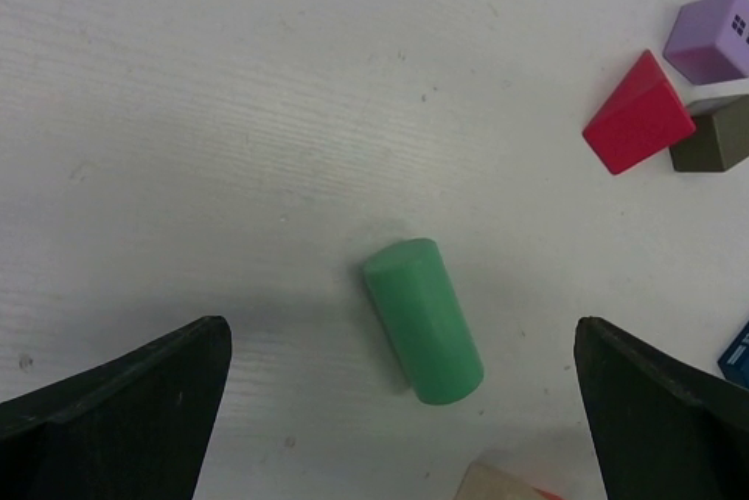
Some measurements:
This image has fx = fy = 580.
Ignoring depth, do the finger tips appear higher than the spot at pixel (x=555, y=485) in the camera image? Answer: Yes.
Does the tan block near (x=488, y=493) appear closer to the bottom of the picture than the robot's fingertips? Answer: Yes.
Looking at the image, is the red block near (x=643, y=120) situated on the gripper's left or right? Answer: I'd say right.
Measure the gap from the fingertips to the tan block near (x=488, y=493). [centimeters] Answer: 12 cm in a straight line.
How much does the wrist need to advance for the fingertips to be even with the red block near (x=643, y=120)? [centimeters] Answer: About 13 cm, forward only.
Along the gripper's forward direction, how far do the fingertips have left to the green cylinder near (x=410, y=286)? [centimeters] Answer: 5 cm along the approach axis.
